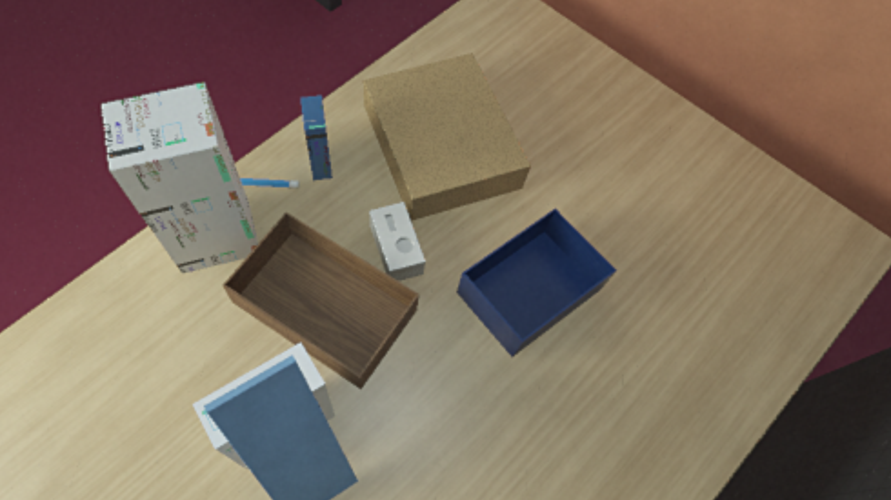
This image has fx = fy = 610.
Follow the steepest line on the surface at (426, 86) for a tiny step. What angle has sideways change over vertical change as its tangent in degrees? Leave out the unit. 90
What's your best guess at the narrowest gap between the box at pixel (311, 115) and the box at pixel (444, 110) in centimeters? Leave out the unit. 6.1
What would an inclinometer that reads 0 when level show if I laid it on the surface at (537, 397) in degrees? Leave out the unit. 0
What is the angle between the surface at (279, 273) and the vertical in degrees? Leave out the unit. 90
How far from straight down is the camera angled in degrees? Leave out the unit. 28
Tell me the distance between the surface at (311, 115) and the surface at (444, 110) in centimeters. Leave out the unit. 16.4
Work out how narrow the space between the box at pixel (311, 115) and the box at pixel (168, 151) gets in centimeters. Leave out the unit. 8.0
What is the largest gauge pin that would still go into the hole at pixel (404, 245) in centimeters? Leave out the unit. 2.0
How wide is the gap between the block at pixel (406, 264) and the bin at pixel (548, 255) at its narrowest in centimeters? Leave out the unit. 4.2
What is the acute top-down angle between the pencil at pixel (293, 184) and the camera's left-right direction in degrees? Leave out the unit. 1
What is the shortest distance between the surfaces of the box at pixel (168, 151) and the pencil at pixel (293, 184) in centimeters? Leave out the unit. 2.1
